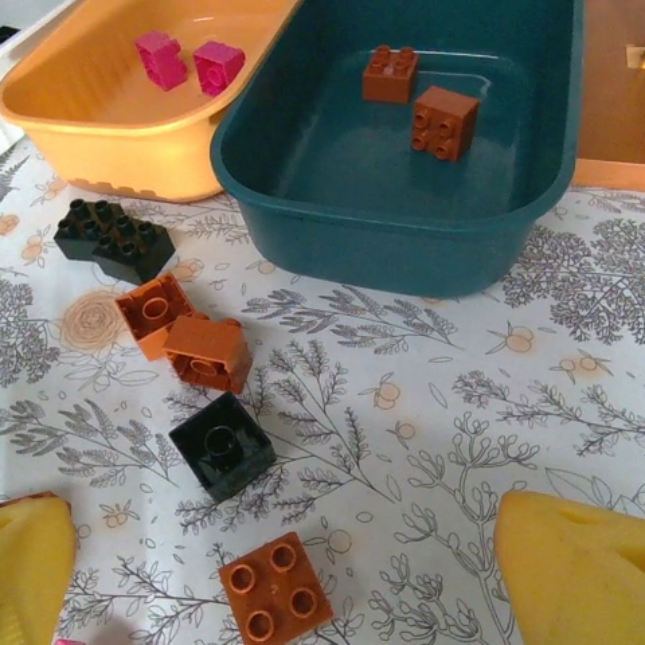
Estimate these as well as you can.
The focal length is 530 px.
**Question:** If a robot that mixes up left and right were told to grab the one on the left in this view, which of the orange-brown brick near (391, 70) or the orange-brown lego near (276, 594) would it grab?
Options: the orange-brown brick | the orange-brown lego
**Answer:** the orange-brown brick

**Question:** To swap the orange-brown brick near (391, 70) and the orange-brown lego near (276, 594), which way should someone at the camera slide the orange-brown lego near (276, 594), right or left?
Options: right | left
**Answer:** right

